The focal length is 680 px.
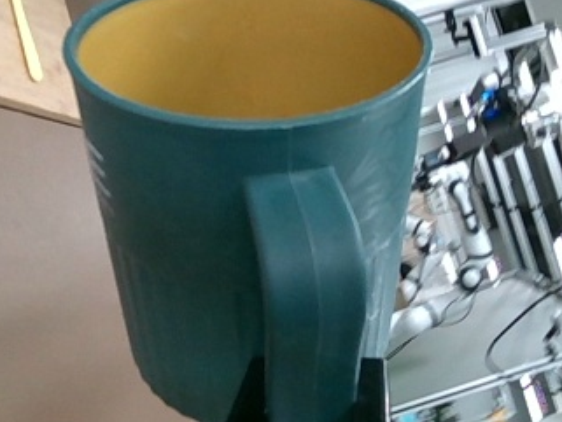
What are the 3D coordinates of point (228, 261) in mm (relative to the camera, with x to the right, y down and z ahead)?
(-10, 9, 134)

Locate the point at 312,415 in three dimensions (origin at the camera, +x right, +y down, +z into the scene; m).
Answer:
(0.006, 0.038, 0.133)

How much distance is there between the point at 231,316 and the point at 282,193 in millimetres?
35

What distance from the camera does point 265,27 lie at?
18.2cm

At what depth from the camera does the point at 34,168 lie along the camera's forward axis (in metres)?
0.758

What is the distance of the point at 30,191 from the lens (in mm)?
737

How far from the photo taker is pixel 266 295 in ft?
0.379

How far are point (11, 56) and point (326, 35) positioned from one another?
25.16 inches

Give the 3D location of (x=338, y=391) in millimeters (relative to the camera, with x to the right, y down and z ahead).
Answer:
(11, 33, 129)

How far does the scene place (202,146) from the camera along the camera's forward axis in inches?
4.73

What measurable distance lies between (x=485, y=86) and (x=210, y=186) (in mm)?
1032

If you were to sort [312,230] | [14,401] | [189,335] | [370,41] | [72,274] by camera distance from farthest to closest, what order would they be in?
[72,274] → [14,401] → [370,41] → [189,335] → [312,230]

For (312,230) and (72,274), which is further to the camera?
(72,274)

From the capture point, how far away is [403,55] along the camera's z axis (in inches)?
6.49

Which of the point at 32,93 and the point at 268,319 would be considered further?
the point at 32,93

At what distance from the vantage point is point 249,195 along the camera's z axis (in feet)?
0.398

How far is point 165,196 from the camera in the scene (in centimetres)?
13.0

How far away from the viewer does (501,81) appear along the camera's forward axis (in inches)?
41.94

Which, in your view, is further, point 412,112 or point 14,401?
point 14,401

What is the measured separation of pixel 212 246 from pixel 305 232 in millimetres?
25

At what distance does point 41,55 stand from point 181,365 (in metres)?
0.728

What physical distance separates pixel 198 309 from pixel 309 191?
42 millimetres

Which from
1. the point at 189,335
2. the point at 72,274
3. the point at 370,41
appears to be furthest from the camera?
the point at 72,274
